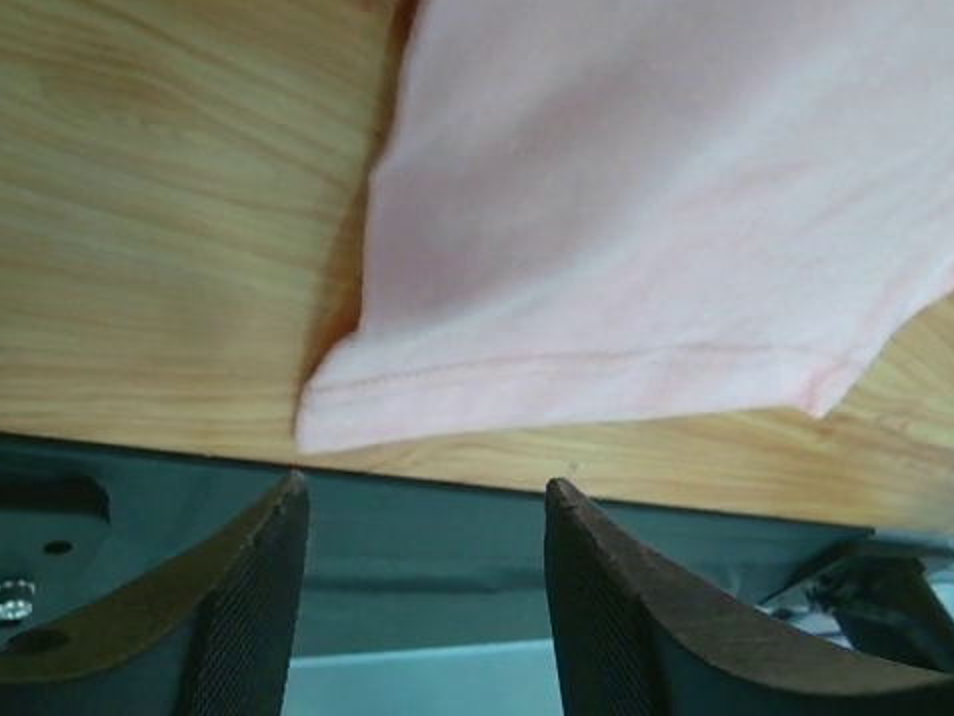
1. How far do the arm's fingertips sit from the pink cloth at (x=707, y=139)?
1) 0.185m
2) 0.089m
2)
